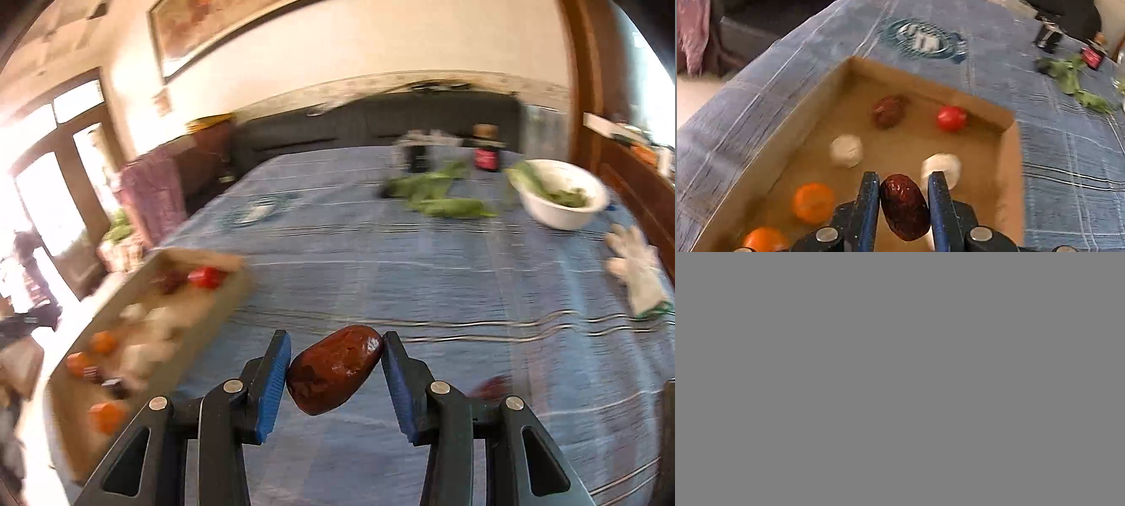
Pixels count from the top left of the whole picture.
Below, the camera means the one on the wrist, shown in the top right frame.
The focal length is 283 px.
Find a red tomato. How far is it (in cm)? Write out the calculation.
Location: (950, 118)
Edge pixels: (936, 117), (967, 121)
Size in pixels = sqrt((967 - 936)^2 + (121 - 117)^2) = 31 px
Actual size ≈ 3.4 cm
Distance = focal length * actual size / size in pixels = 283 * 3.4 / 31 = 31.0 cm
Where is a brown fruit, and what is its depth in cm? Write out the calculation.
Location: (888, 112)
Edge pixels: (889, 95), (889, 128)
Size in pixels = 128 - 95 = 33 px
Actual size ≈ 3.5 cm
Distance = focal length * actual size / size in pixels = 283 * 3.5 / 33 = 30.0 cm
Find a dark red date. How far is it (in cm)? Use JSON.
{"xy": [904, 214], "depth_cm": 10.7}
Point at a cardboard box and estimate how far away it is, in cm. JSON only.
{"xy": [1009, 165], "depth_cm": 26.9}
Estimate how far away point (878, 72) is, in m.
0.319
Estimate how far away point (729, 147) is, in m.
0.220
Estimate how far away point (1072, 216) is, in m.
0.261
